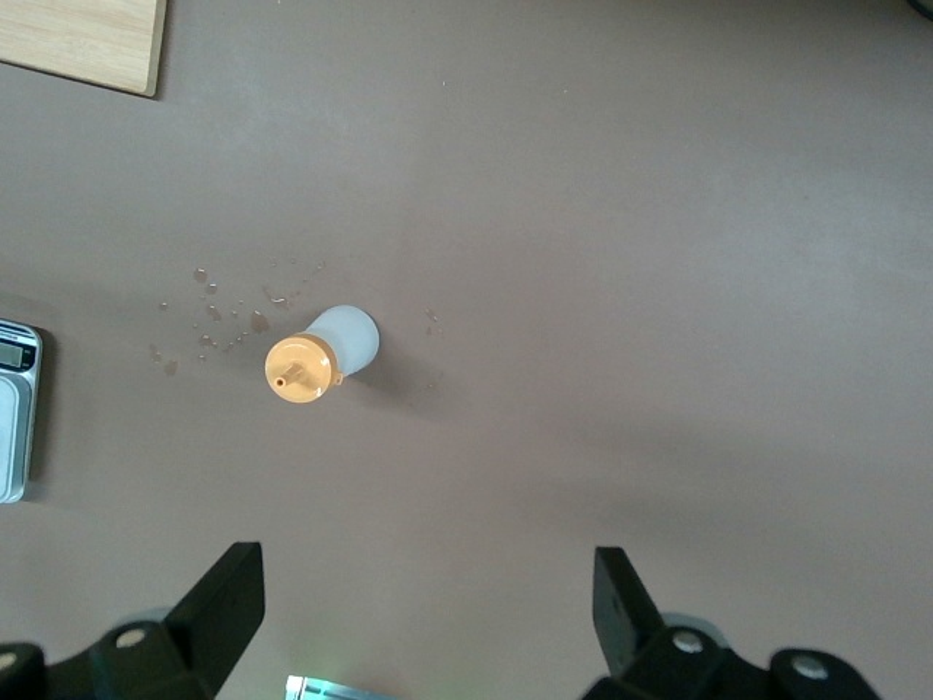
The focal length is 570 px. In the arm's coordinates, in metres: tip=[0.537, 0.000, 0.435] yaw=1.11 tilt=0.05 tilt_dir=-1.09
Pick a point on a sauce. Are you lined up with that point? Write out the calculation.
Sauce: at (314, 355)
Where the gripper would land: (469, 342)
Gap right in the image ≈ -0.116 m
Gap up in the image ≈ 0.015 m (as if seen from straight overhead; perspective puts the point's pixel below the landing spot)
Image right, in the arm's axes = (cos(yaw), sin(yaw)) = (cos(1.11), sin(1.11)) = (0.445, 0.896)
Image up, in the arm's axes = (-sin(yaw), cos(yaw)) = (-0.896, 0.445)
Move = gap right · image right + gap up · image up = -0.116 · (0.445, 0.896) + 0.015 · (-0.896, 0.445) = (-0.065, -0.097) m
Goal = tip + move = (0.537, 0.000) + (-0.065, -0.097) = (0.472, -0.097) m
Length of the move = √((-0.065)² + (-0.097)²) = 0.117 m
Lined up (within 0.02 m)? 0.117 ≥ 0.02, so no
